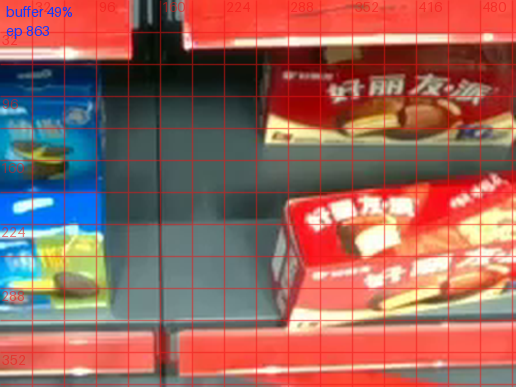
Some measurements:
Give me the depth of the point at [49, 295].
0.595m
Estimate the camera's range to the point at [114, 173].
0.692m
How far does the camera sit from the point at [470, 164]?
0.731m
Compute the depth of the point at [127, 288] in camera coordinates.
0.639m
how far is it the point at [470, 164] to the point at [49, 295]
0.403m
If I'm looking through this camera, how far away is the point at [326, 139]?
0.716m
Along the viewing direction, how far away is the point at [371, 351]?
0.657m
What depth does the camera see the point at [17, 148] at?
0.604m
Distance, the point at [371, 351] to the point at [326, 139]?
0.193m
